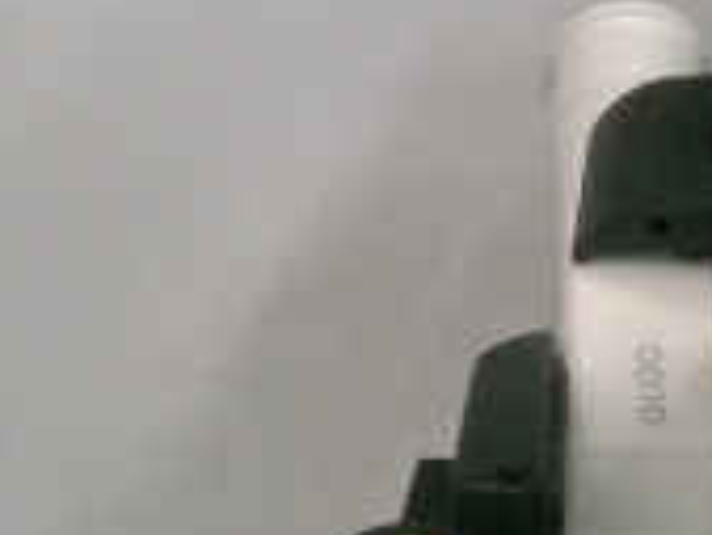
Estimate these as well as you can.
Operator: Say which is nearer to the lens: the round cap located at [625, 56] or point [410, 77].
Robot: The round cap located at [625, 56] is closest.
